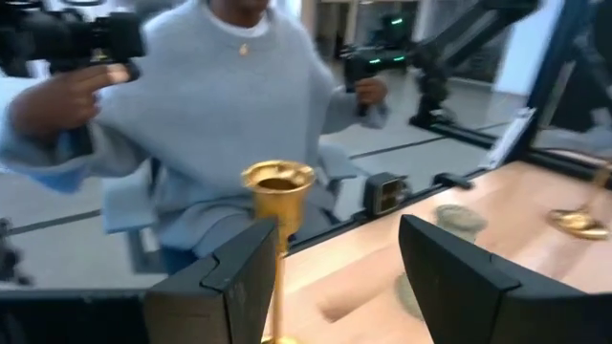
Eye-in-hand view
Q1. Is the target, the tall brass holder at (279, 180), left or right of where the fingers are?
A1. left

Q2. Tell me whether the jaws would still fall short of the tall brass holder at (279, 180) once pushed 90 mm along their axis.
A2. no

